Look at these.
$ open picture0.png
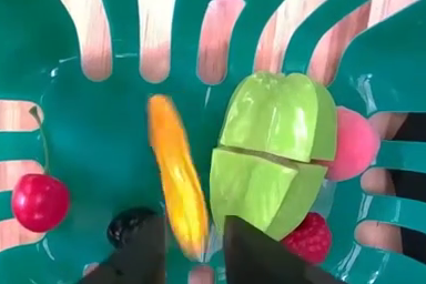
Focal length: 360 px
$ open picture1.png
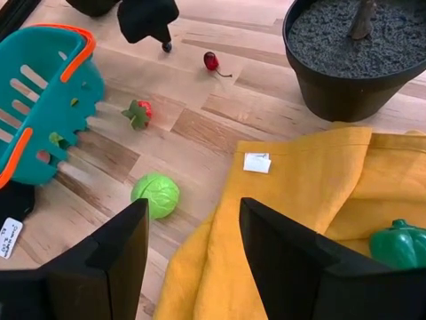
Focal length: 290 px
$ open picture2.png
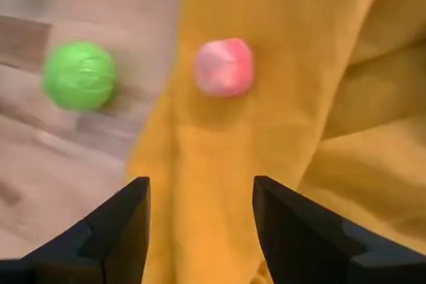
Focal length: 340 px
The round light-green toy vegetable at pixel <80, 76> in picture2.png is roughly 5.0 cm across.
